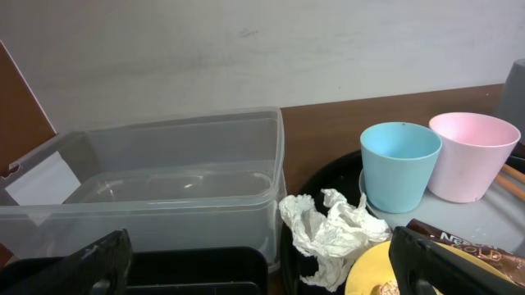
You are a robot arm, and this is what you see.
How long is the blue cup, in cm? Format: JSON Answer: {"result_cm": 10.1}
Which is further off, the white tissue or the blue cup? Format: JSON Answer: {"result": "blue cup"}
